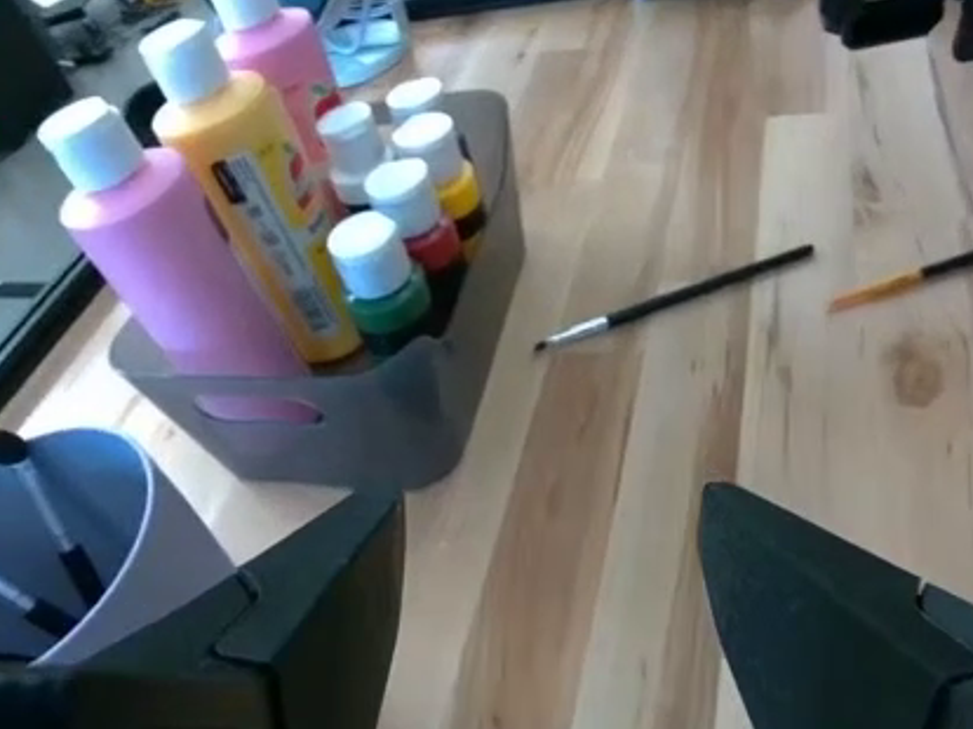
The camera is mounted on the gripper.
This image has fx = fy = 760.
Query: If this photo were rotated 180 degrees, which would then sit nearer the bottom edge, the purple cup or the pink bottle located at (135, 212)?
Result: the pink bottle
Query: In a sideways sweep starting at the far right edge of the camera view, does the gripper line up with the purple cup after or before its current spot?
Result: after
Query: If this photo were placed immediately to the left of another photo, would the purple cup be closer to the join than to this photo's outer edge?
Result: no
